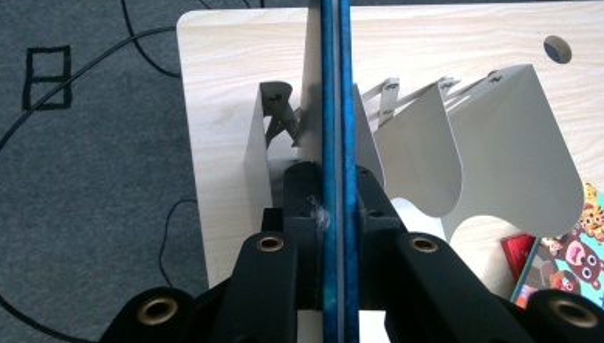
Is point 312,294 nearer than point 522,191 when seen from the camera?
Yes

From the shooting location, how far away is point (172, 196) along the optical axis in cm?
95.4

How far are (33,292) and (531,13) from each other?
121.1 centimetres

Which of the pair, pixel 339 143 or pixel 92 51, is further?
pixel 92 51

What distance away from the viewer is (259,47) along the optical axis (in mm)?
403

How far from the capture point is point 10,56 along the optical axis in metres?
0.948

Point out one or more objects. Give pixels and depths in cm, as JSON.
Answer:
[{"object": "blue book", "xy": [336, 75], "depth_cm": 8.9}, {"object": "bench", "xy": [223, 61], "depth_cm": 38.8}, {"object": "grey rack", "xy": [501, 154], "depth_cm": 30.3}]

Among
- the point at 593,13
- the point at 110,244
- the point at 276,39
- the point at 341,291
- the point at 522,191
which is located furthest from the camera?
the point at 110,244

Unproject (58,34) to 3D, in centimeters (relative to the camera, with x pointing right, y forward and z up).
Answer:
(-73.7, 99.0, 41.2)

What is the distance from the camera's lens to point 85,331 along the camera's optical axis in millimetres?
833

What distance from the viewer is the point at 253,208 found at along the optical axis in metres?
0.354

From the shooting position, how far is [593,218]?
41.4cm

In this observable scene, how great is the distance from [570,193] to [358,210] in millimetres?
250

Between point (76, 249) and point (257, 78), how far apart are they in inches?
31.07

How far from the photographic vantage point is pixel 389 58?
1.456 feet

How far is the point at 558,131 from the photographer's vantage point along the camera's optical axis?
251 millimetres

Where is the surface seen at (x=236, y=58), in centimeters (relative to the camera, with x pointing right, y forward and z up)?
(-7.7, 39.3, 13.3)

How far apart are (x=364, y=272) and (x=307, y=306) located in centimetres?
1.6
